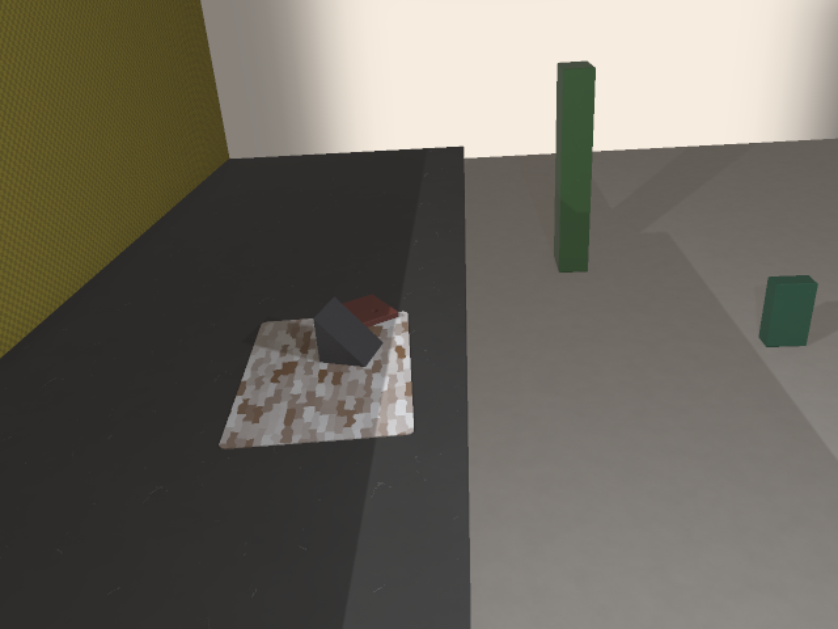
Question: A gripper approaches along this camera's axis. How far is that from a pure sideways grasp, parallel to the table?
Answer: 26 degrees

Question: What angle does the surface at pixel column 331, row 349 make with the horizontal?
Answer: 90 degrees

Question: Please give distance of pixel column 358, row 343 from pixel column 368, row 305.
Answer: 15.7 centimetres

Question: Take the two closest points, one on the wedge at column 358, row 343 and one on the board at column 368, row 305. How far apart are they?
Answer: 3.3 centimetres

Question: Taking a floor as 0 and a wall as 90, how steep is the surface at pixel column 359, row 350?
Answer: 45 degrees

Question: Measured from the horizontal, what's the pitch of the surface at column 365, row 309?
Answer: 1 degree

